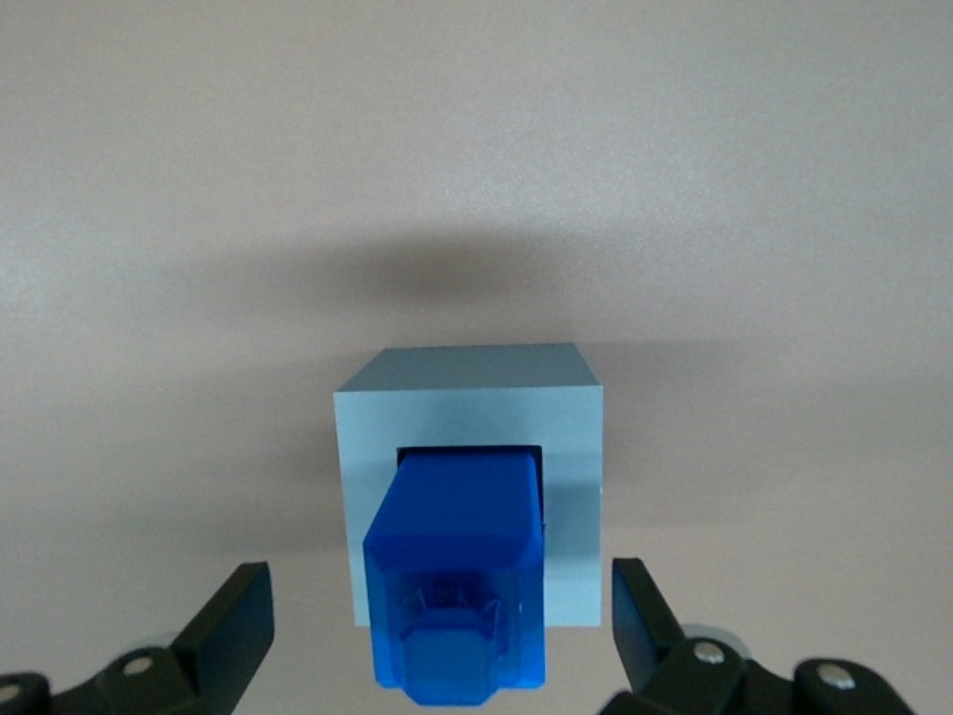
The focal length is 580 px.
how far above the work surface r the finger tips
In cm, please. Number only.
12.6
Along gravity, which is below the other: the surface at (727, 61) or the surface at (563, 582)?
surface at (727, 61)
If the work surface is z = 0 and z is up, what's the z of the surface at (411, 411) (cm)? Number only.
7.9
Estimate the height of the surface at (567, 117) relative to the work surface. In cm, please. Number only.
0.0
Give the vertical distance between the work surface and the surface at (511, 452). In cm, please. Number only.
7.9
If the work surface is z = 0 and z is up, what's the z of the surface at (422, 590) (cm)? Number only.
14.1
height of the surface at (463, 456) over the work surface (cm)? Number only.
8.2
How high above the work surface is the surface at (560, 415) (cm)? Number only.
7.9
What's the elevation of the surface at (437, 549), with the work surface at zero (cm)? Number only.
13.7
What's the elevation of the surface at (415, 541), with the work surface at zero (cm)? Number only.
13.6
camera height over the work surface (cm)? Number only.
26.8
